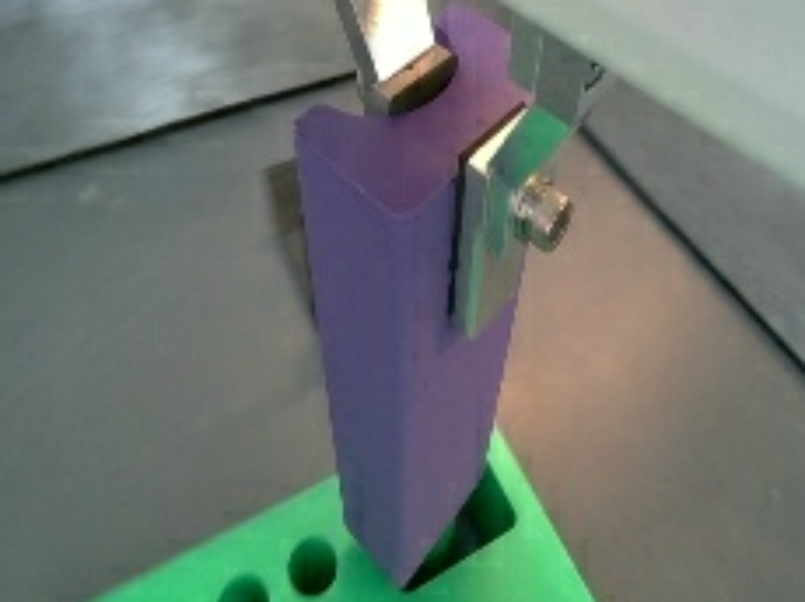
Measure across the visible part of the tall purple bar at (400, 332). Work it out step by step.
Real size ~ 14.2 cm
Edge pixels: (389, 575), (411, 113)
Apparent size = sqrt((411 - 389)**2 + (575 - 113)**2) = 463 px
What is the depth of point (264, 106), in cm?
52.0
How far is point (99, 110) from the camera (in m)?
0.47
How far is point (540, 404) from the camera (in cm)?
35.0
